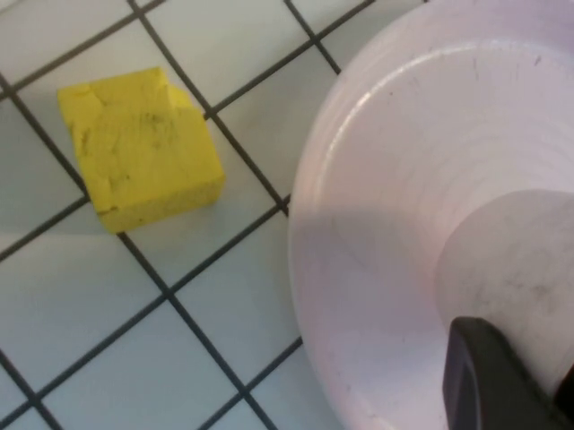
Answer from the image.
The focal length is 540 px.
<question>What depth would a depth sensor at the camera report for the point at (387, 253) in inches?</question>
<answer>That's 7.4 inches.</answer>
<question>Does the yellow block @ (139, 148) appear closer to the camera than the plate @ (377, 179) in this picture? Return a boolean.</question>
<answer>True</answer>
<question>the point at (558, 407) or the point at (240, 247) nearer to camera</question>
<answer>Going with the point at (558, 407).</answer>
